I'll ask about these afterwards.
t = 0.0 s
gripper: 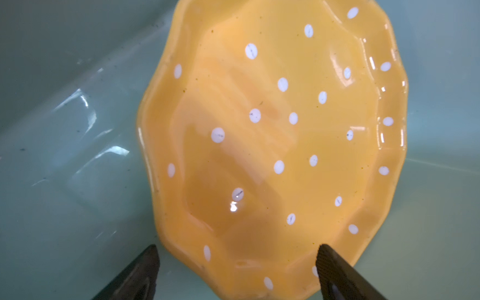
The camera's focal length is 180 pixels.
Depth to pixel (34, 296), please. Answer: about 88 mm
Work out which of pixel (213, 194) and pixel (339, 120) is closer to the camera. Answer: pixel (213, 194)
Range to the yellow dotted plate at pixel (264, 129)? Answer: about 112 mm
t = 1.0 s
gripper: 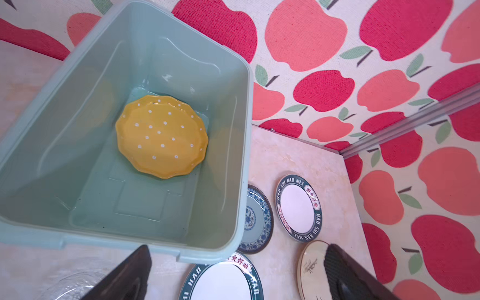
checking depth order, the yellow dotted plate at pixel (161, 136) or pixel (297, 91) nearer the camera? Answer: the yellow dotted plate at pixel (161, 136)
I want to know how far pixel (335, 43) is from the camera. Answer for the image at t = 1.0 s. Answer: about 417 mm
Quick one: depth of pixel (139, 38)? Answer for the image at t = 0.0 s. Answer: about 91 mm
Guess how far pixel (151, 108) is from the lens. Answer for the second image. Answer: about 429 mm
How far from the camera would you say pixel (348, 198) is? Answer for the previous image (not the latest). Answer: about 150 mm
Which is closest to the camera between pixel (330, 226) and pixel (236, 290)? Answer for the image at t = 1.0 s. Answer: pixel (236, 290)
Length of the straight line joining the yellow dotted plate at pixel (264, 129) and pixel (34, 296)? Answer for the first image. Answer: about 139 mm
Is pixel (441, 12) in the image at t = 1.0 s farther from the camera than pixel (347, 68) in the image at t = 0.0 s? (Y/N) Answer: Y
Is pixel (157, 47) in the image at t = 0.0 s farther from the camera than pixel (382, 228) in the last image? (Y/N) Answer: N
